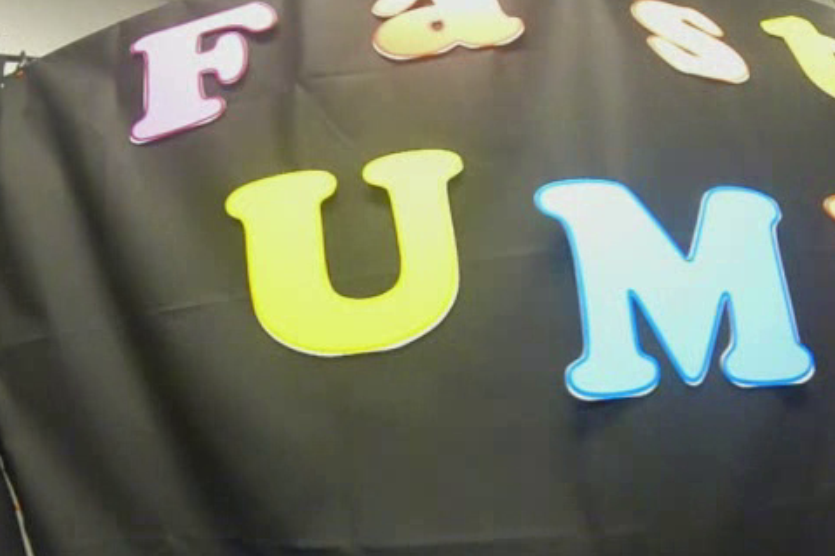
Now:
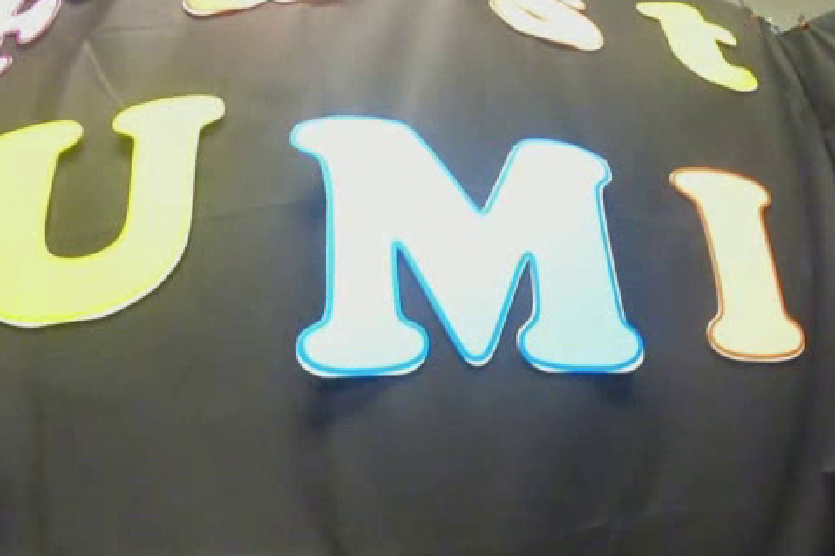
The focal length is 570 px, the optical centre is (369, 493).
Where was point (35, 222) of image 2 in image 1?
[316, 265]
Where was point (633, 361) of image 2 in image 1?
[806, 374]
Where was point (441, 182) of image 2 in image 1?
[655, 235]
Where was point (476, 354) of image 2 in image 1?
[693, 377]
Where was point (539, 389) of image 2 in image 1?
[738, 400]
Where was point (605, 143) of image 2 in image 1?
[771, 179]
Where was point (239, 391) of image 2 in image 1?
[514, 408]
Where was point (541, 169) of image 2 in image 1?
[728, 217]
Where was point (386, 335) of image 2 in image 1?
[630, 366]
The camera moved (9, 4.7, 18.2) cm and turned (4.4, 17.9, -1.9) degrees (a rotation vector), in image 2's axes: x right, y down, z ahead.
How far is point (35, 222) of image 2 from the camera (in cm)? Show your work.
Match in image 1: (316, 265)
Lens distortion: too large to triangulate
Depth ≈ 48.8 cm
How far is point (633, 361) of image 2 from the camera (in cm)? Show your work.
Match in image 1: (806, 374)
Lens distortion: too large to triangulate
Depth ≈ 52.7 cm
